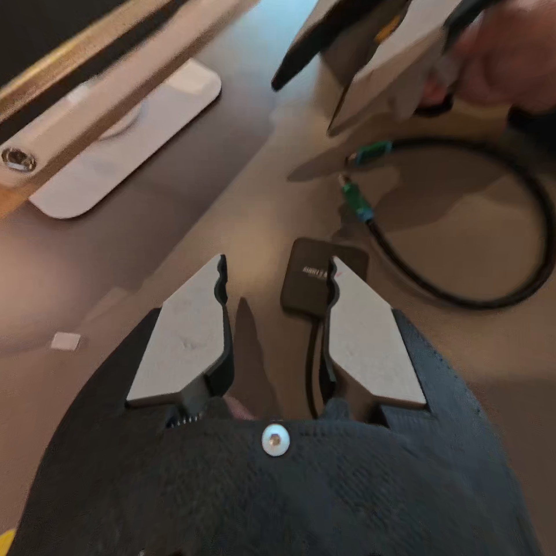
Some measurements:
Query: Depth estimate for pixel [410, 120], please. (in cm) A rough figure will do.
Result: 24 centimeters
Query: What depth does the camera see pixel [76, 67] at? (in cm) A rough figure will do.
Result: 13 centimeters
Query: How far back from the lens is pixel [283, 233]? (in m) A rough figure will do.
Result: 0.20 meters
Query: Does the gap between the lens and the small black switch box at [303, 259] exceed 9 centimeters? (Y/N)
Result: Y
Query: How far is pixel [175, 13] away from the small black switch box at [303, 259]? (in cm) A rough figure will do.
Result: 18 centimeters
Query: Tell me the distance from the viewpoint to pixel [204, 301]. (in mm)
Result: 94 millimeters
